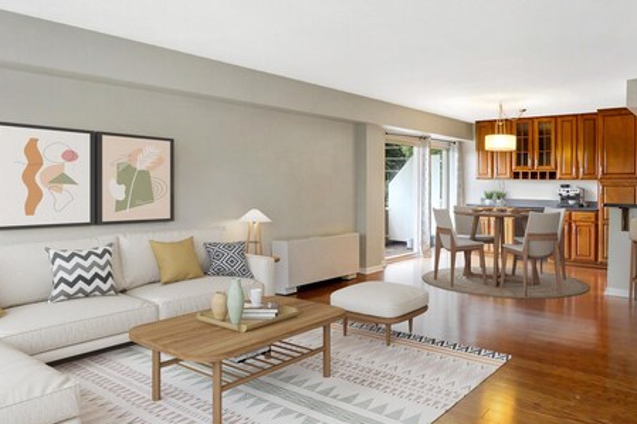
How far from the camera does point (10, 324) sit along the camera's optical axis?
3343mm

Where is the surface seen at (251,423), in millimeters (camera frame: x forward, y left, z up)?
(2810, 351, -1131)

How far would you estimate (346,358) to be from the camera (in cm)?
376

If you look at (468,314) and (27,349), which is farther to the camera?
(468,314)

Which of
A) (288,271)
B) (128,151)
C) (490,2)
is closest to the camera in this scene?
(490,2)

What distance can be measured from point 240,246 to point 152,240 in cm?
81

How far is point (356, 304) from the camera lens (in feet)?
13.2

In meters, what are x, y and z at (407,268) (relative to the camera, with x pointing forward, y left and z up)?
(7.36, -1.33, -0.83)

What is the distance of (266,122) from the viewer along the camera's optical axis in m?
5.81

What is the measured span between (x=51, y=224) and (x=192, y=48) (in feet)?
6.05

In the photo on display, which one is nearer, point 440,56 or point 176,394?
point 176,394

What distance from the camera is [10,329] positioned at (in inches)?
129

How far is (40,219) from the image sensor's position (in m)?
4.12

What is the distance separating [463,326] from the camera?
176 inches

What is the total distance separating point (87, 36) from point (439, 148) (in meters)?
6.41

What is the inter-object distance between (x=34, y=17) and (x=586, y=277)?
22.6 ft

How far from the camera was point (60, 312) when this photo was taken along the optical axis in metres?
3.59

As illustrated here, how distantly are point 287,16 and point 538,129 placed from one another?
631 centimetres

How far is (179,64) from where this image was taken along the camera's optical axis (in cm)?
450

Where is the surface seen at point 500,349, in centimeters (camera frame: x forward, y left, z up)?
(386, -141, -106)

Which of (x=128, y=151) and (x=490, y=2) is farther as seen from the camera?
(x=128, y=151)

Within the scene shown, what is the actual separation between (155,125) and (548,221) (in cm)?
441

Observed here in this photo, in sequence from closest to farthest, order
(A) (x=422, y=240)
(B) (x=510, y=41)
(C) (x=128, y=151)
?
(B) (x=510, y=41)
(C) (x=128, y=151)
(A) (x=422, y=240)
